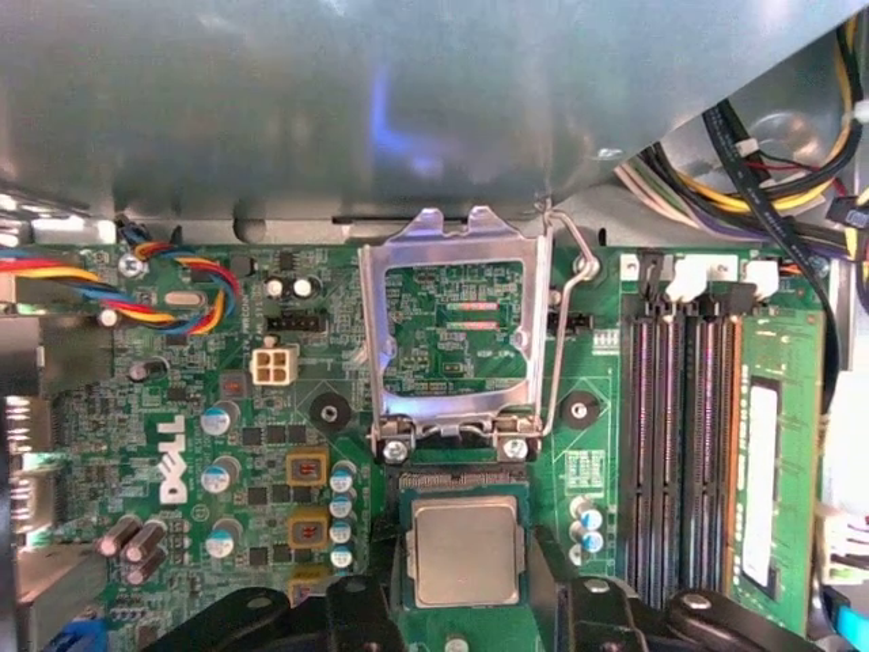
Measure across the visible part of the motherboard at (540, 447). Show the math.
True size ≈ 20.8 cm
Edge pixels: (41, 447), (818, 447)
Size in the image = 818 − 41 = 777 px
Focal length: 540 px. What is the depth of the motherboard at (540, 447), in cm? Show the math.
Depth = focal length × true size / size in the image = 540 × 20.8 / 777 = 14.5 cm
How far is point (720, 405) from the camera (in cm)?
16.0
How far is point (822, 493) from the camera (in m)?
0.169
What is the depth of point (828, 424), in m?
0.148
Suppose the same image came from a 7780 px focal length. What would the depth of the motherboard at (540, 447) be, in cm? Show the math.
Depth = focal length × true size / size in the image = 7780 × 20.8 / 777 = 208.3 cm
